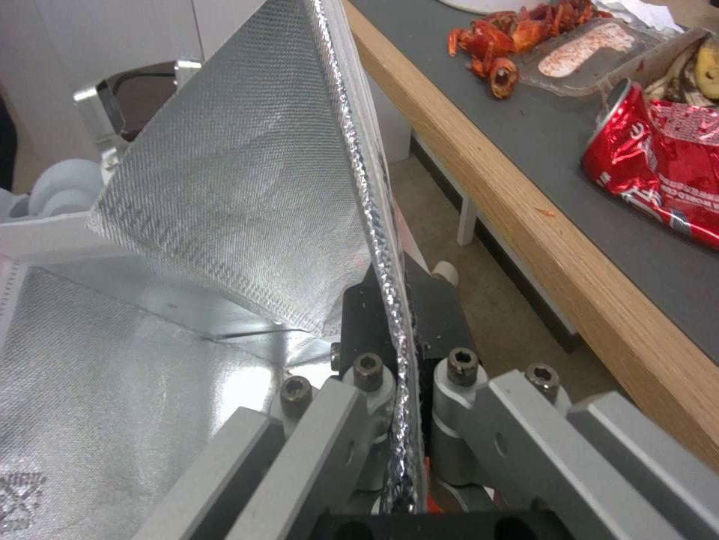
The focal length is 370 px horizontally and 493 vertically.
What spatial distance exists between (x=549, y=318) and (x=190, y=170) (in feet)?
4.222

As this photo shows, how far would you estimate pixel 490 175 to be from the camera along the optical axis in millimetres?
269

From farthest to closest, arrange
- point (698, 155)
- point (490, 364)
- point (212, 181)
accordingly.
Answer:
1. point (490, 364)
2. point (698, 155)
3. point (212, 181)

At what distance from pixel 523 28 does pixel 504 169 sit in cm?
18.2

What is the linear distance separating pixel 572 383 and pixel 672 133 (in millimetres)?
1010

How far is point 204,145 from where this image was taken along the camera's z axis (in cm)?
16.0

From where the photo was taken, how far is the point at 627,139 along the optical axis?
247mm

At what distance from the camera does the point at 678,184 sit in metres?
0.242

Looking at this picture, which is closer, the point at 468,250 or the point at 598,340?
the point at 598,340

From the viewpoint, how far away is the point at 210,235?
0.178 metres

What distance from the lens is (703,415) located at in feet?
0.552

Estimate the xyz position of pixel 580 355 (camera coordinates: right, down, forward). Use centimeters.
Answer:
(71.5, 20.2, 116.1)

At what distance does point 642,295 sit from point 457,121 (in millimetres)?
167

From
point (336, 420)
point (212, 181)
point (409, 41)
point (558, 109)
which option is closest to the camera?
point (336, 420)

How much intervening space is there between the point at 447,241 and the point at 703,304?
4.145ft

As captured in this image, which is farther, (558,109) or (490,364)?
(490,364)

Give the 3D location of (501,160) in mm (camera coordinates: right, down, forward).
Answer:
(110, -65, 280)

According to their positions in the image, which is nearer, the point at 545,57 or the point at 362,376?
the point at 362,376

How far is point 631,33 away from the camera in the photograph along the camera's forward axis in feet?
1.270

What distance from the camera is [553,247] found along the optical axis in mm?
229

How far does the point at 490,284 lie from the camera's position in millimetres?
1330

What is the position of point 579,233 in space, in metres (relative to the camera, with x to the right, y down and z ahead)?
(0.144, -0.019, 0.236)

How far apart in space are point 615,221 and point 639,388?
9.2cm
